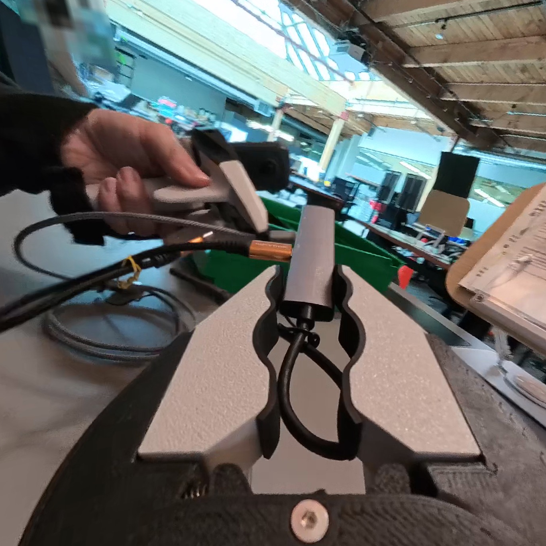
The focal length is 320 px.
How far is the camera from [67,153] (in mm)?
253

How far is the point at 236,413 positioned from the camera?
6.9 centimetres

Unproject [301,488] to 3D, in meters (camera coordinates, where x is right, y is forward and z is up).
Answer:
(0.018, 0.183, -0.131)

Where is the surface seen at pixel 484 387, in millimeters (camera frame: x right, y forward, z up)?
(50, 69, -28)

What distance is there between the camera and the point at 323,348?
1.167 feet

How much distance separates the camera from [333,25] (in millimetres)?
5134

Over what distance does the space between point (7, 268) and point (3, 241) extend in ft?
0.195

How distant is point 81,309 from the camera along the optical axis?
0.284 metres

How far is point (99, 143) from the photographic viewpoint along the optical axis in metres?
0.254

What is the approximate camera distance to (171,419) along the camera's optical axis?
6.9cm

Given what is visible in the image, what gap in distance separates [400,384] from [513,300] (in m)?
0.415

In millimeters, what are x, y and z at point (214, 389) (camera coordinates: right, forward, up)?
(-13, 76, -28)

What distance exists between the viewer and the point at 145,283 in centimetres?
36.2

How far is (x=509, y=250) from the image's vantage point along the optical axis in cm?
42.6
